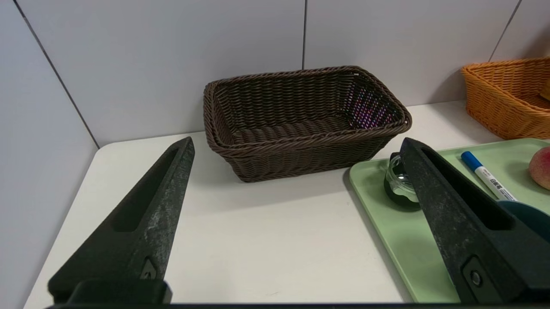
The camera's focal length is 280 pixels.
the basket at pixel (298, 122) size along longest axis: 11.5 in
